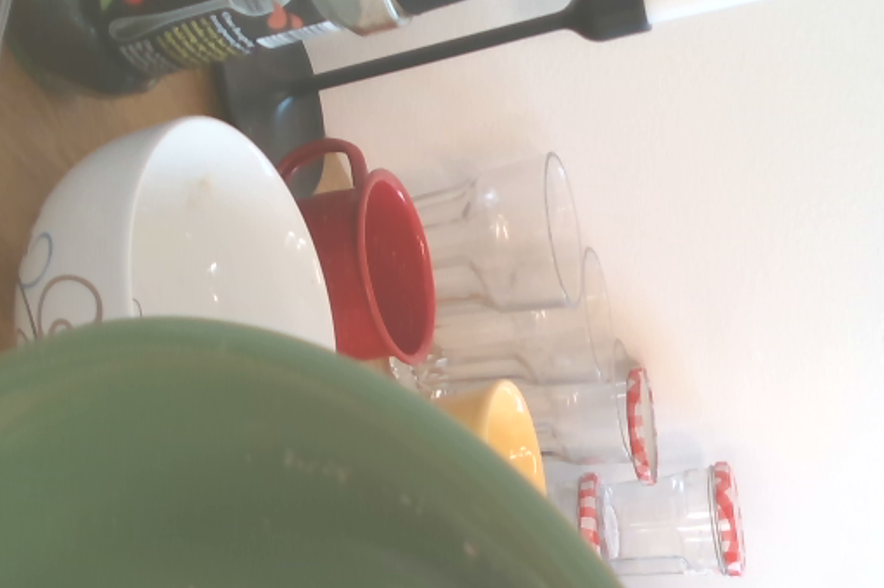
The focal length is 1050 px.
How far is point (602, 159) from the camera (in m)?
0.633
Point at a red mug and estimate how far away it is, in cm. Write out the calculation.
Location: (383, 262)
Edges: (332, 139), (402, 360)
Span in pixels = √((402 − 332)² + (360 − 139)²) = 232 px
True span ≈ 10.8 cm
Depth = focal length × true span ÷ span in pixels = 1050 × 10.8 ÷ 232 = 48.9 cm
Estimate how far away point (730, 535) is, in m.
0.694
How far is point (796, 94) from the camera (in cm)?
59.3
